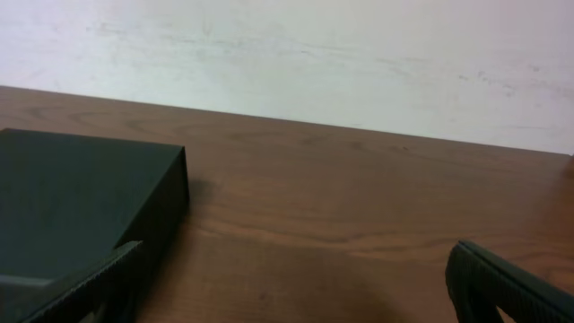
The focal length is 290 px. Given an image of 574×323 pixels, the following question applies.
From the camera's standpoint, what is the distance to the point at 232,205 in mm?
373

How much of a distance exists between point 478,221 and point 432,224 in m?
0.071

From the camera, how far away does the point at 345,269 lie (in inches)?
11.91

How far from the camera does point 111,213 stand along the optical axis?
0.226 m

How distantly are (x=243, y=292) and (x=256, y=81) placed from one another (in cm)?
40.4

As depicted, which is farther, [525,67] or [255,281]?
[525,67]

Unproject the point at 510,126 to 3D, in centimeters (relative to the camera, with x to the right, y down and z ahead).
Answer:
(45.0, -6.8, 57.3)

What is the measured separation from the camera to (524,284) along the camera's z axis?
63 millimetres

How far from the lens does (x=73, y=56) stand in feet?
1.880

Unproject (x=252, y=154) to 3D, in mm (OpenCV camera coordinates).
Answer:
(-53, -9, 483)

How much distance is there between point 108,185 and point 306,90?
0.399 meters

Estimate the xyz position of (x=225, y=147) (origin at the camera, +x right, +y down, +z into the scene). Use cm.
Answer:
(-10.0, -2.2, 49.5)

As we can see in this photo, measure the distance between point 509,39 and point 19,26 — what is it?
0.905 metres

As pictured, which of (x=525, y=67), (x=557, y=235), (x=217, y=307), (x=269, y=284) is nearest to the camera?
(x=217, y=307)

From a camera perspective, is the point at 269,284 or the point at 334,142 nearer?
the point at 269,284

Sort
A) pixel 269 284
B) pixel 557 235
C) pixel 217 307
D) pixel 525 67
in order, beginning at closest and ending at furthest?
pixel 217 307
pixel 269 284
pixel 557 235
pixel 525 67

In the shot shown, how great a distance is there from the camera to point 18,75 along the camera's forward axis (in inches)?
23.89

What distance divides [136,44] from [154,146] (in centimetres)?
34.2

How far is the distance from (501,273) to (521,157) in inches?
25.65

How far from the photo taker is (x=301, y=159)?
484 mm

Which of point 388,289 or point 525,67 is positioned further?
point 525,67

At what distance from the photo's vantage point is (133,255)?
0.265 feet

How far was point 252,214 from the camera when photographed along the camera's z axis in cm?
36.0
